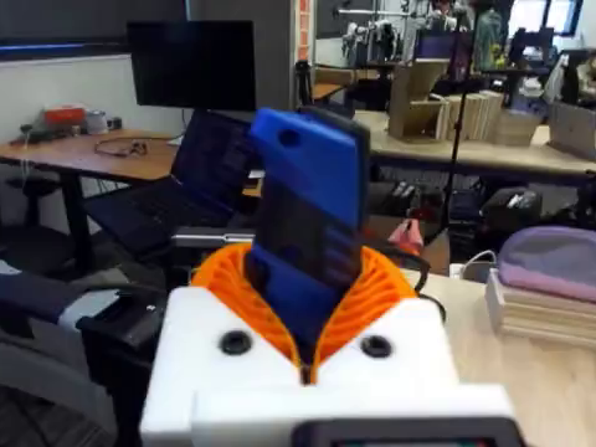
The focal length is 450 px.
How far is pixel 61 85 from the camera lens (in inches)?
78.87

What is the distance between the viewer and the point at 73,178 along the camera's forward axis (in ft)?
6.879

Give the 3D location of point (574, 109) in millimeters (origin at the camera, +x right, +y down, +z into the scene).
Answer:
(1234, -509, 2024)

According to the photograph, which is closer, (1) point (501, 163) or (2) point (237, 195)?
(2) point (237, 195)

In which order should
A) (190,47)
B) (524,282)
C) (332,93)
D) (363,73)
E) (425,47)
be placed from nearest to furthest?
(524,282) → (190,47) → (332,93) → (363,73) → (425,47)

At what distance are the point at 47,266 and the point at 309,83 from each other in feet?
7.172

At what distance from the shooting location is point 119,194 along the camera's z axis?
105.7cm

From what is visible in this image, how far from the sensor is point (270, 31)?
269.6 cm

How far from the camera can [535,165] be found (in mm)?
1853

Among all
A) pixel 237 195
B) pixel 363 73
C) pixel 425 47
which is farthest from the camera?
pixel 425 47

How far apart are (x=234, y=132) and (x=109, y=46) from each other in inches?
60.63

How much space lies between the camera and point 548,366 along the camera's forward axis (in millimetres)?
663

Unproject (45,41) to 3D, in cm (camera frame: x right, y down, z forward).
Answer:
(-108.1, -78.0, 192.2)

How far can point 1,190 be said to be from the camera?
183.0cm

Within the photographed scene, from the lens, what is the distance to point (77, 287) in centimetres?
40.9

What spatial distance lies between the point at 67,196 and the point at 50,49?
65.5cm

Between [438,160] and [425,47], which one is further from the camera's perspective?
[425,47]

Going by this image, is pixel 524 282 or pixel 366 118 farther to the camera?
pixel 366 118

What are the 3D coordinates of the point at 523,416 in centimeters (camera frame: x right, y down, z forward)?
(28.2, 24.2, 57.2)

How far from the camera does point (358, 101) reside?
3743 mm

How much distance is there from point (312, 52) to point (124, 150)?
6.195 ft

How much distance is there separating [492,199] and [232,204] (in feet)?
6.243

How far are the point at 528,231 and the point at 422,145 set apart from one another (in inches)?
55.89
